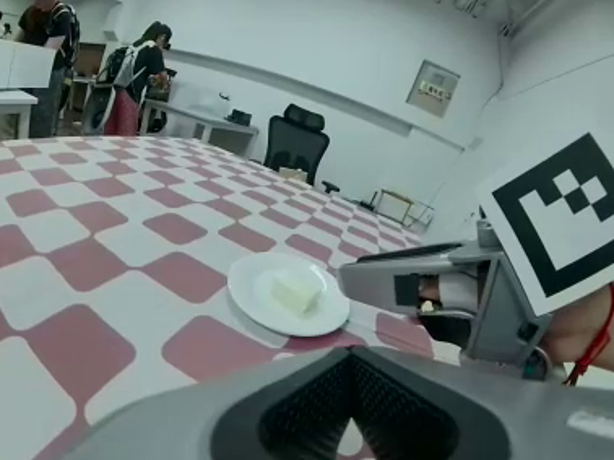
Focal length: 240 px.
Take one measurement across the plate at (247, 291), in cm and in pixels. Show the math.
Actual size ≈ 15.4 cm
Opposite edges: (232, 266), (346, 323)
Size in pixels = √((346 − 232)² + (323 − 266)²) = 127 px
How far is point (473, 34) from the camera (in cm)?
220.6
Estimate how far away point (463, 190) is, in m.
2.349
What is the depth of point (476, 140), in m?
2.427
